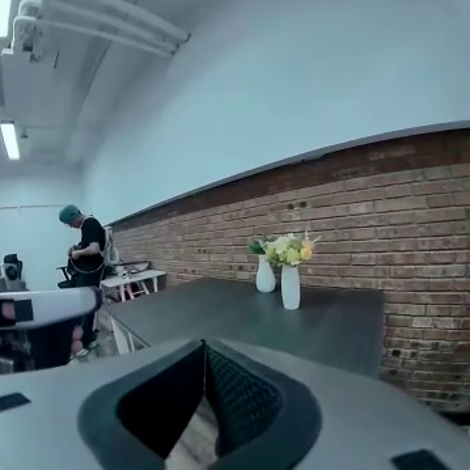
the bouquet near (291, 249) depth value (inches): 28.1
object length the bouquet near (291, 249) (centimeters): 18.4
